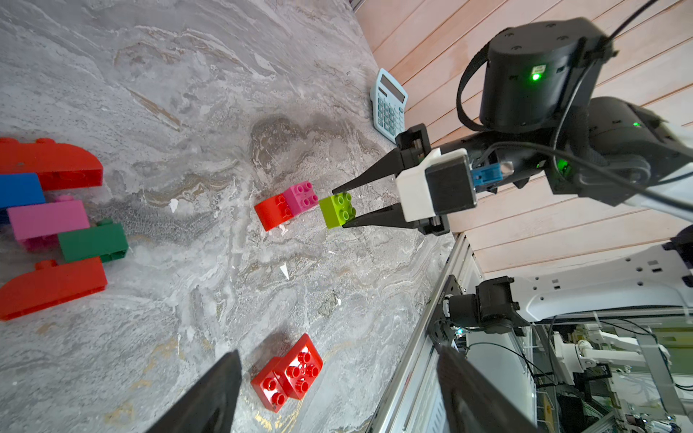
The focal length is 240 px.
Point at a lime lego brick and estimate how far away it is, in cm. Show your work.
Location: (338, 209)
Opposite edges: (323, 215), (351, 205)
Size in the image = √((351 − 323)² + (215 − 205)²) = 30 px
True size ≈ 3.2 cm
Distance = focal length × true size / size in the image = 240 × 3.2 / 30 = 25.6 cm
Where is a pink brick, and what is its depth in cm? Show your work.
Location: (301, 199)
Opposite edges: (287, 204), (313, 191)
Size in the image = √((313 − 287)² + (204 − 191)²) = 29 px
True size ≈ 3.5 cm
Distance = focal length × true size / size in the image = 240 × 3.5 / 29 = 29.0 cm
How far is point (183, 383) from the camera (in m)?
0.198
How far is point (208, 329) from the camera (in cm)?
22.1
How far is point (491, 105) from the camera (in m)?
0.203
